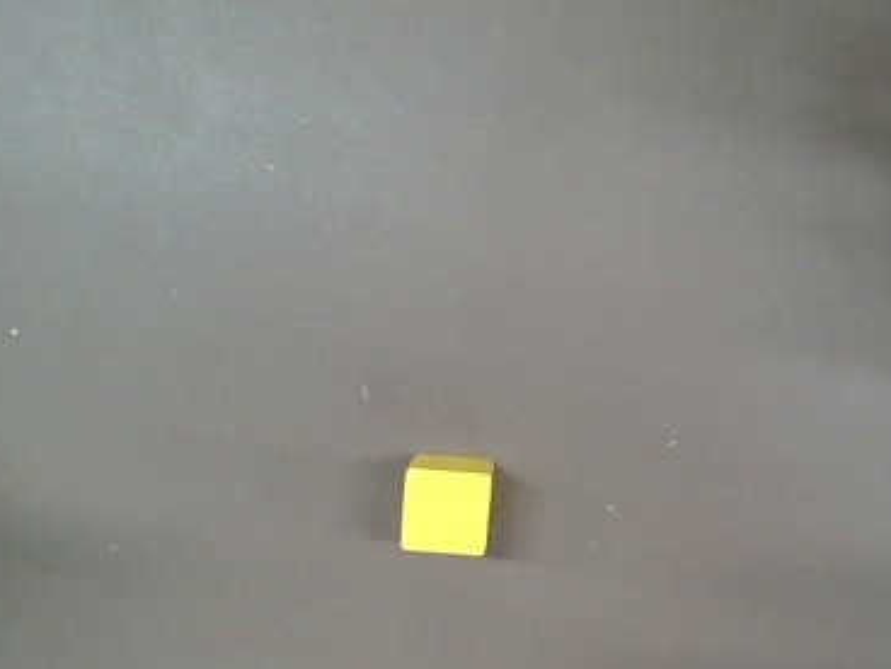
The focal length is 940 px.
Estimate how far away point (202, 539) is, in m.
0.602
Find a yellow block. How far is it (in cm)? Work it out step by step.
Location: (446, 498)
Opposite edges: (443, 551), (450, 457)
Apparent size = √((450 - 443)² + (551 - 457)²) = 94 px
True size ≈ 5.5 cm
Distance from the camera = focal length × true size / apparent size = 940 × 5.5 / 94 = 55.0 cm
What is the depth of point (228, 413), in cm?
58.5
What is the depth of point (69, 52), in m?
0.547
